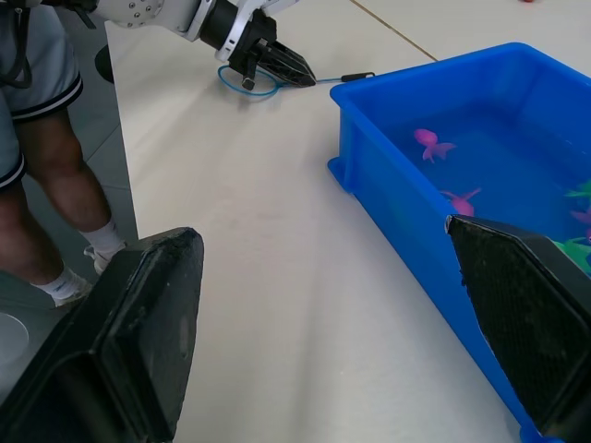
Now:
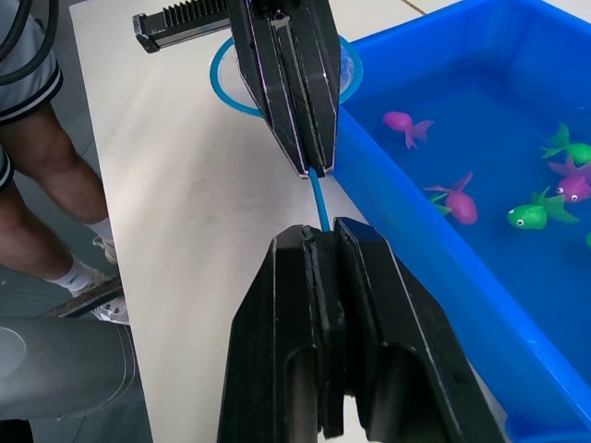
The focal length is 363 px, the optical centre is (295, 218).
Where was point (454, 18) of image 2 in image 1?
[472, 65]
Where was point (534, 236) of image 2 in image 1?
hidden
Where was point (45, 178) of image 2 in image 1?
[50, 180]
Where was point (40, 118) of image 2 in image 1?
[55, 121]
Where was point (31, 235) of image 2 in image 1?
[27, 236]
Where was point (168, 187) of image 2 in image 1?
[194, 192]
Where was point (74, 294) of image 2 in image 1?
[57, 303]
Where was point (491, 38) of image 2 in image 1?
[502, 86]
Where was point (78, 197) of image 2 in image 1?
[78, 203]
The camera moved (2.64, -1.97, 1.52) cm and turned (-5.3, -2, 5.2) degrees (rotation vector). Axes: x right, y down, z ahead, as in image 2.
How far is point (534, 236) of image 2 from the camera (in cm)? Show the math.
Match in image 1: hidden, so can't triangulate
Depth ~ 22.1 cm
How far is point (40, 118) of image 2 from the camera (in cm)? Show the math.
Match in image 1: (55, 121)
Lens distortion: small
Without the rotation = (55, 121) rotated by (5.3, 2, -5.2) degrees = (58, 109)
Shift in x = 58 - 40 = 18 px
Pixels from centre = 58 - 295 = -237 px
Depth = (focal length * move right - pixels from centre * move ahead) / shift = (363 * 2.64 - (-237) * 1.52) / 18 = (958.32 - (-360.24)) / 18 = 1318.56 / 18 = 73.3 cm
